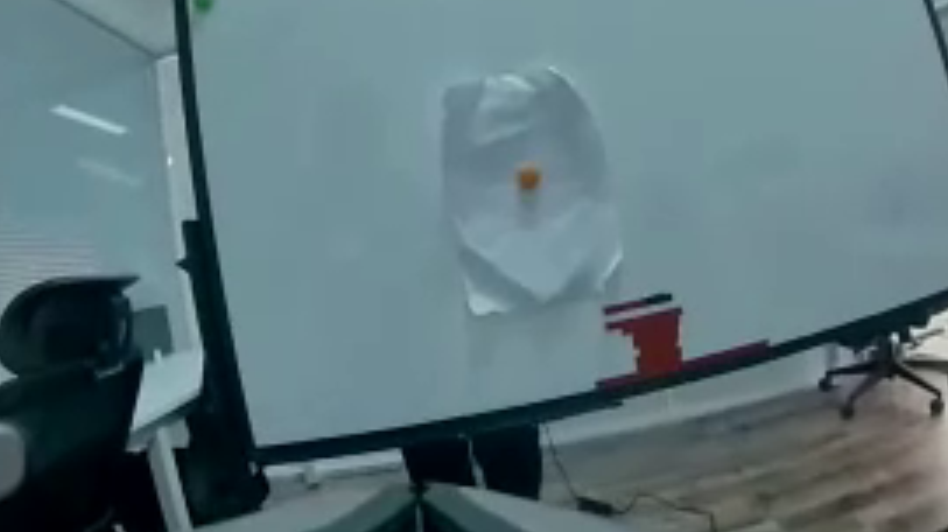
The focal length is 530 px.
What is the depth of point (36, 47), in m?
1.864
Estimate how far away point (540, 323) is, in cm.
64.7
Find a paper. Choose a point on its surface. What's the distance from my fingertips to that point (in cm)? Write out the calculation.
Where the fingertips would meet: pixel (386, 478), depth ~ 10.7 cm
Paper: pixel (522, 148), depth ~ 65.3 cm
Forward = object depth - fingertip depth = 65.3 - 10.7 = 54.6 cm
Right of the fingertips ~ 13.8 cm
Down from the fingertips ~ -15.6 cm
Straight-line distance = sqrt(forward**2 + right**2 + down**2) = sqrt(54.6**2 + 13.8**2 + (-15.6)**2) = 58.4 cm
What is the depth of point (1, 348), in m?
0.687
